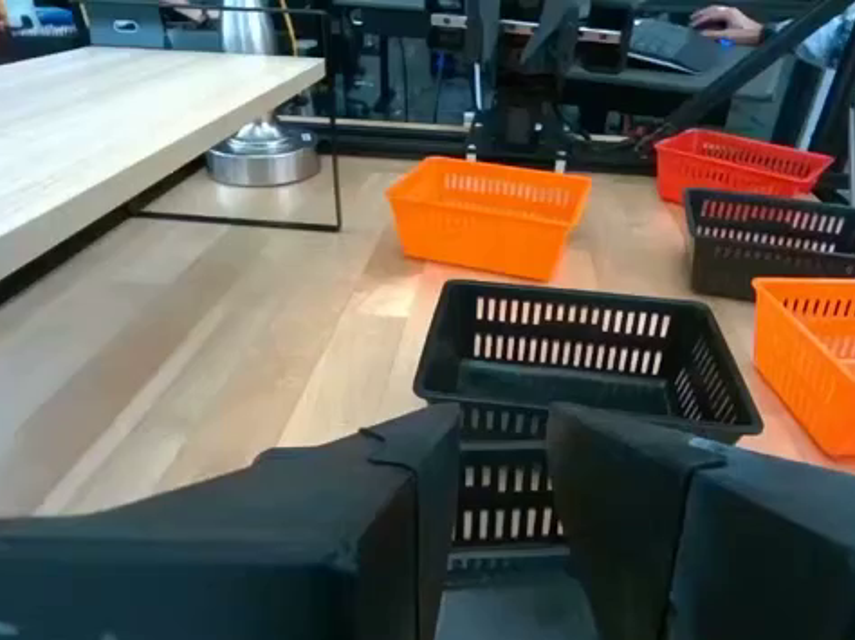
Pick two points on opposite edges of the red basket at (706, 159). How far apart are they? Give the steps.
Physical size: about 20.0 cm
Edges: (658, 168), (831, 157)
Apparent size = sqrt((831 - 658)^2 + (168 - 157)^2) = 173 px
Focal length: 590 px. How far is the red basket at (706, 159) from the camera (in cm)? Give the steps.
Depth = focal length * physical size / apparent size = 590 * 20.0 / 173 = 68.2 cm
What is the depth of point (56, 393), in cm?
35.3
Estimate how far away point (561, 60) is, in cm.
52.9
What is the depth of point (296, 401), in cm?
35.2
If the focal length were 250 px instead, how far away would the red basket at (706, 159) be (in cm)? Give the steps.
Depth = focal length * physical size / apparent size = 250 * 20.0 / 173 = 28.9 cm
